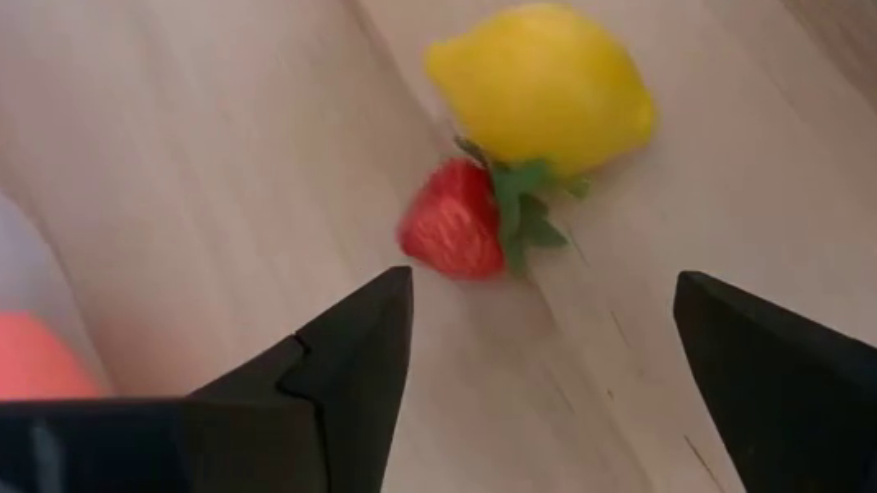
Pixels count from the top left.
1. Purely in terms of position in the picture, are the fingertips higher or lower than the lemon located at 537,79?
lower
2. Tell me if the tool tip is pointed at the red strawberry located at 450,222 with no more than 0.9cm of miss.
no
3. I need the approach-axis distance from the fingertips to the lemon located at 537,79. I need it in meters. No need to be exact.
0.03m
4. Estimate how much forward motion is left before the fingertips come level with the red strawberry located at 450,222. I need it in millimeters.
24mm
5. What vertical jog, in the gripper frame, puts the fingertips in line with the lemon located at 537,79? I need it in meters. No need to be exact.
up by 0.04m
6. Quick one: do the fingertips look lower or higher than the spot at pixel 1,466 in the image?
higher
